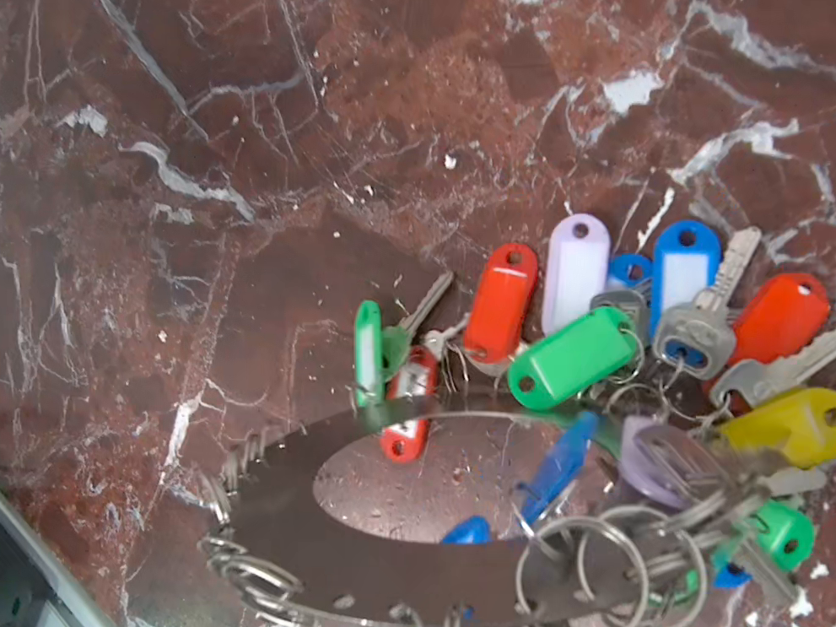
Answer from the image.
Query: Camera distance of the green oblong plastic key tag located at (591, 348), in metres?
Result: Approx. 0.205 m
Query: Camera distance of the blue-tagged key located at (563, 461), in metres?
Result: Approx. 0.201 m
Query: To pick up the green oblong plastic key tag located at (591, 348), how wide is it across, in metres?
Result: Approx. 0.021 m
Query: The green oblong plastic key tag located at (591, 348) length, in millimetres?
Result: Approx. 48 mm
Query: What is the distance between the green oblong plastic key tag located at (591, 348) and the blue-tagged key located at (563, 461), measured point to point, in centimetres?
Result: Approx. 3.9 cm
